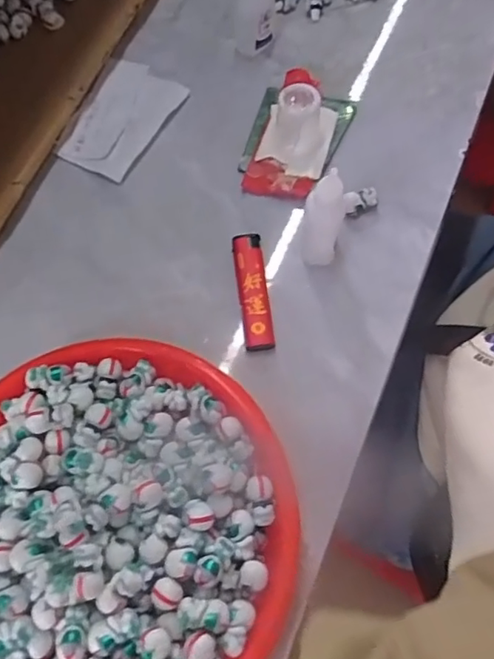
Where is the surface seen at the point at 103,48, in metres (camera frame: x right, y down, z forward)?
(-0.113, -0.221, 0.436)

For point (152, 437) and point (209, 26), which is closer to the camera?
point (152, 437)

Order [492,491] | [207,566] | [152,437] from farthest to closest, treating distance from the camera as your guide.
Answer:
[152,437] > [207,566] > [492,491]

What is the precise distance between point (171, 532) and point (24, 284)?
7.51 inches

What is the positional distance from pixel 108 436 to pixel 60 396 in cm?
3.4

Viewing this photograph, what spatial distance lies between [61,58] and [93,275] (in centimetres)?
19.2

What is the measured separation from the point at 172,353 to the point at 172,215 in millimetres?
115

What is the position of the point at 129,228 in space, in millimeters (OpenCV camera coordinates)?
(-81, -69, 384)

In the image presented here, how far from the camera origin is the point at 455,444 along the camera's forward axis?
11.94 inches

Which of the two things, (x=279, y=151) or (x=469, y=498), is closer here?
(x=469, y=498)

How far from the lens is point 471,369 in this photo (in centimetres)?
36.7

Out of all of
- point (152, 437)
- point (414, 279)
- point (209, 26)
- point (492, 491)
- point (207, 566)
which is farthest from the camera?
point (209, 26)

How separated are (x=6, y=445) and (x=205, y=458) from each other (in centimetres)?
10.6

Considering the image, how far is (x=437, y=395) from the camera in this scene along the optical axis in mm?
463

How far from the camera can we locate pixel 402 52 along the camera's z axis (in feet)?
1.427

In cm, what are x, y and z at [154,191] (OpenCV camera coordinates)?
(-6.6, -9.8, 39.5)

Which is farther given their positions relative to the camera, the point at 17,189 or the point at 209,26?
the point at 209,26

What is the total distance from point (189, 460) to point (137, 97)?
286mm

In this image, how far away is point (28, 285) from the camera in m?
0.365

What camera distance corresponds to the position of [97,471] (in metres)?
0.282

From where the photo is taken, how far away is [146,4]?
1.474 feet

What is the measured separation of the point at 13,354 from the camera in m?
0.357

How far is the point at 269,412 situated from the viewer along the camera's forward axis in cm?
33.6
